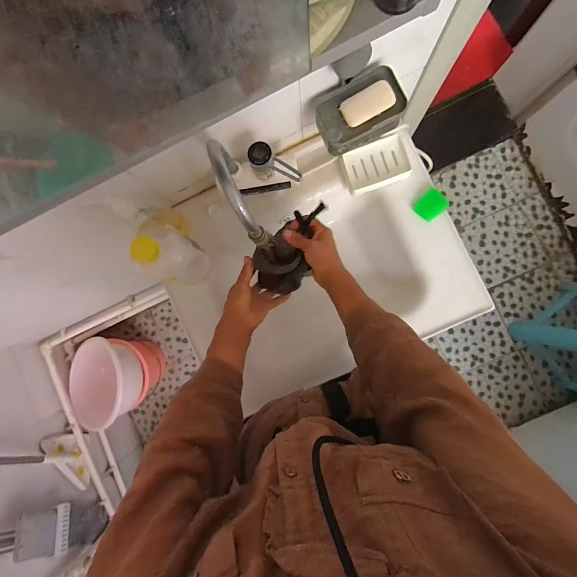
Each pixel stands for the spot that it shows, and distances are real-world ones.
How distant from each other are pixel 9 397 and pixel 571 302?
2.21 meters

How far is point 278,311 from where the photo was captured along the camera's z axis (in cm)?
72.5

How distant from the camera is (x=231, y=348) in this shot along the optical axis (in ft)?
1.57

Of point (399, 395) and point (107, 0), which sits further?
point (399, 395)

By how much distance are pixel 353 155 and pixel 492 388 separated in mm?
1270

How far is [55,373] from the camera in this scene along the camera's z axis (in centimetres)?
118.1

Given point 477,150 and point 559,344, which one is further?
point 477,150

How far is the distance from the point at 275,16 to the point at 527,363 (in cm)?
162.1

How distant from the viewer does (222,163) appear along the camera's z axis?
37.3 centimetres

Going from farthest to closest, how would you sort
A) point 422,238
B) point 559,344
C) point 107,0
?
point 559,344 > point 422,238 > point 107,0

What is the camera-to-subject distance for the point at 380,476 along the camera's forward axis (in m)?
0.26

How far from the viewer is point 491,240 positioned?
1.33m

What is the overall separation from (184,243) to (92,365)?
41.00 inches

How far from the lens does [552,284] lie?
131.7 cm

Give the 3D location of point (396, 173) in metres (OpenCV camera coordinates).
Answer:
(0.219, -0.234, 0.608)

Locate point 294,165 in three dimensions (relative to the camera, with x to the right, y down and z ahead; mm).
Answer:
(11, -221, 540)

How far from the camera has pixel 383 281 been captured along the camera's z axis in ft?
2.28

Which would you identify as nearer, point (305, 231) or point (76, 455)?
point (305, 231)

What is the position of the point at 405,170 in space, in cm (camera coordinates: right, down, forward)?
(23.4, -23.7, 60.3)

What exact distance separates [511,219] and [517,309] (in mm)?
407

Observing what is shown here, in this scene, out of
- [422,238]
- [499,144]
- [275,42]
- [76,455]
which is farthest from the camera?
[499,144]

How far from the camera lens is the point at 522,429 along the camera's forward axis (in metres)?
1.39

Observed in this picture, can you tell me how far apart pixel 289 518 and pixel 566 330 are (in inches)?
59.11
